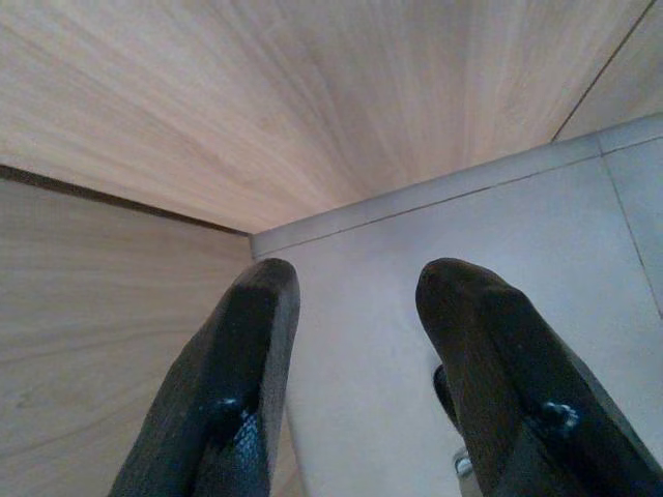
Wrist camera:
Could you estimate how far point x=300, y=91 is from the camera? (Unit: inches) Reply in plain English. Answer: Point x=300, y=91 has a depth from the camera of 12.8 in.
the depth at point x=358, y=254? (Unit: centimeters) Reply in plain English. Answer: From where the picture was taken, point x=358, y=254 is about 70.6 cm away.
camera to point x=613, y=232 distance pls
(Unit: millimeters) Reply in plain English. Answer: In camera coordinates, point x=613, y=232 has a depth of 629 mm.
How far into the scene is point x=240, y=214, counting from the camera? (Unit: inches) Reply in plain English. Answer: Point x=240, y=214 sits 23.5 in from the camera.
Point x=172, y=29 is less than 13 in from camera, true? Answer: yes
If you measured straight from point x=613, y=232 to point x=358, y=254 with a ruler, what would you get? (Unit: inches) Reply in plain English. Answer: In the real scene, point x=613, y=232 and point x=358, y=254 are separated by 15.3 in, point to point.
